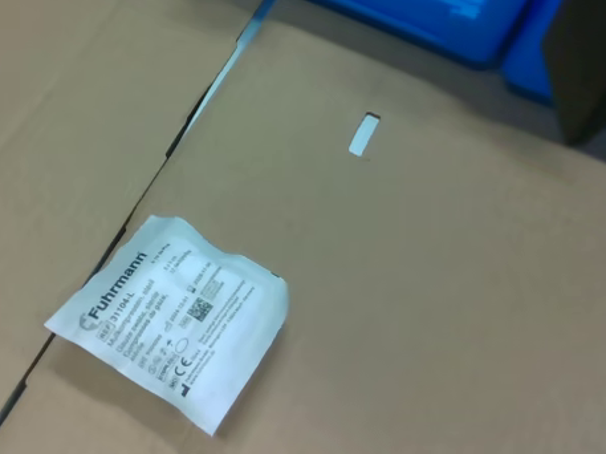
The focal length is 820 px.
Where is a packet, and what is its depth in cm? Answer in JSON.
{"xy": [183, 315], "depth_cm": 33.7}
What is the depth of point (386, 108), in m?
0.436
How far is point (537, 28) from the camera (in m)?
0.383
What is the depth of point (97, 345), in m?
0.329
